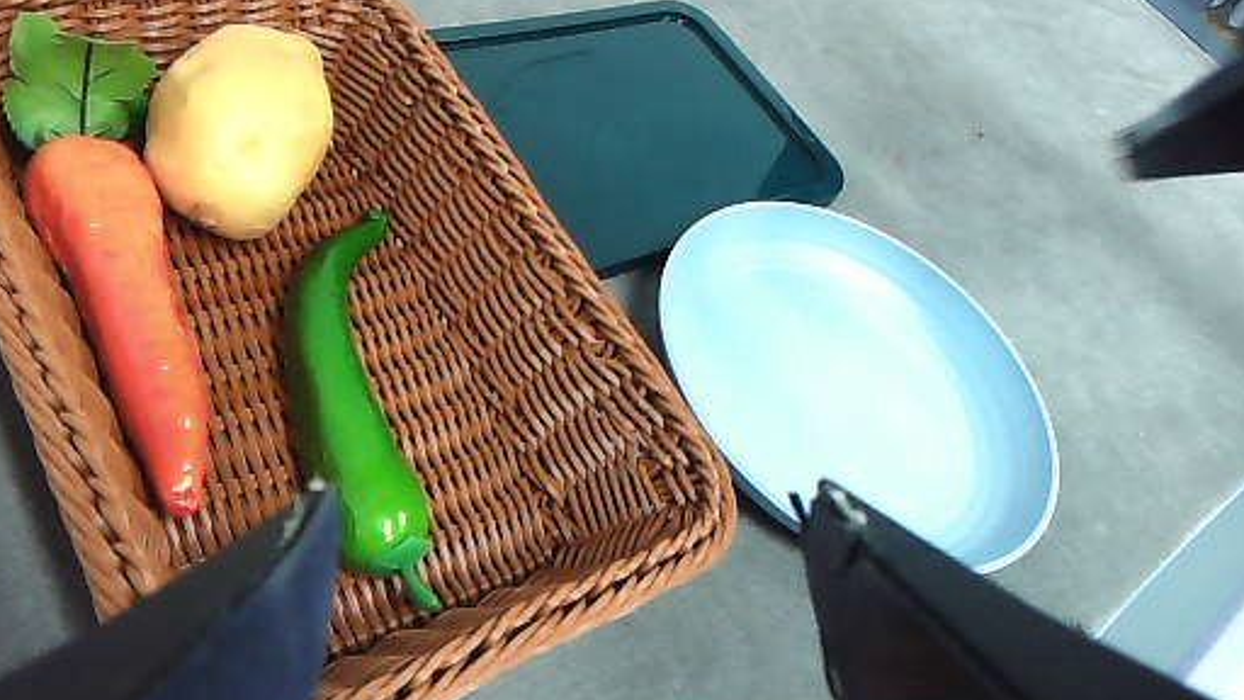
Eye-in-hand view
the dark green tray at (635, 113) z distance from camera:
0.580 m
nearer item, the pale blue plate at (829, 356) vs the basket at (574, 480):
the basket
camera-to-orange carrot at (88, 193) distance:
0.363 m
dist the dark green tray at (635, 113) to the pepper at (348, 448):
0.293 m
